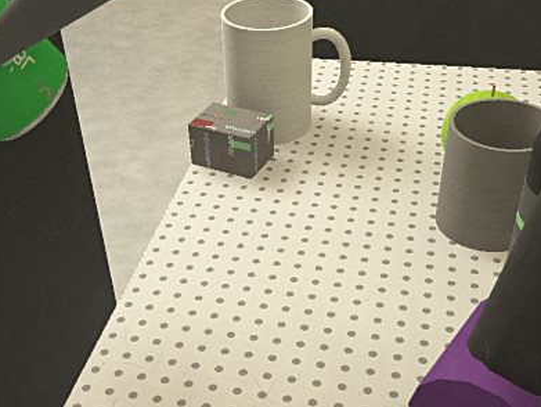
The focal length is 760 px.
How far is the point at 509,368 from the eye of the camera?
0.313m

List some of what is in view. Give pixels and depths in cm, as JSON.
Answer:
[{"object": "box", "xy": [231, 140], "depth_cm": 67.8}, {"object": "mug", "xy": [277, 61], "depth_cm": 69.2}]

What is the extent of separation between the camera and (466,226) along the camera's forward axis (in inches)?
23.42

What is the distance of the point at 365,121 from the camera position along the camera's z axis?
2.538 ft

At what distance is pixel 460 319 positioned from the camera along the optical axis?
53.9 cm

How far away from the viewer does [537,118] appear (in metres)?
0.601

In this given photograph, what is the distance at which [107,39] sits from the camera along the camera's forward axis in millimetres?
2736
